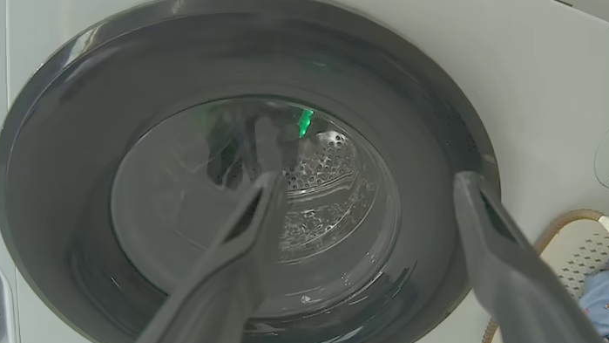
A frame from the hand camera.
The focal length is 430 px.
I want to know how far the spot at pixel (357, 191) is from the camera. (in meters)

0.491 m

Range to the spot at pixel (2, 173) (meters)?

0.369 m

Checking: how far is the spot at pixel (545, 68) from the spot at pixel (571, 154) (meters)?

0.104 m

